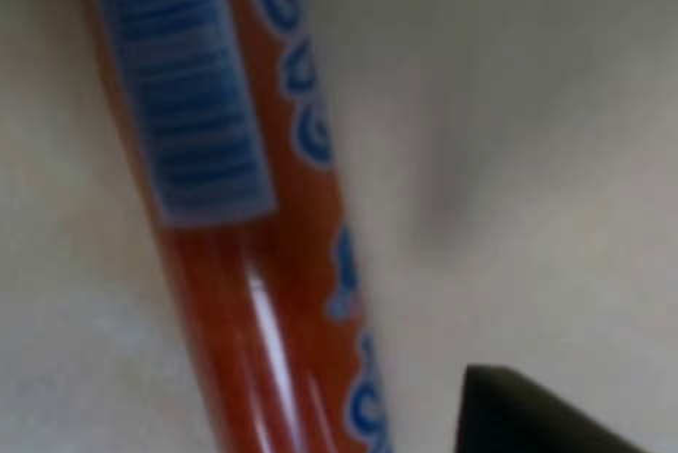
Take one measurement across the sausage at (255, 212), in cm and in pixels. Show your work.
True size ≈ 2.7 cm
Opposite edges: (155, 238), (338, 192)
Size in pixels = √((338 - 155)² + (238 - 192)²) = 189 px
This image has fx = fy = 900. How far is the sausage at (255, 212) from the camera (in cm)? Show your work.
Distance from the camera = focal length · true size / size in pixels = 900 · 2.7 / 189 = 12.9 cm
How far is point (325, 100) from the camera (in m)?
0.139
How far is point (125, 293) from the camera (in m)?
0.153
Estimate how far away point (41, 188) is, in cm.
14.6
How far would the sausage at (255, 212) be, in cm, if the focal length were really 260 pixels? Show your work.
Distance from the camera = focal length · true size / size in pixels = 260 · 2.7 / 189 = 3.7 cm
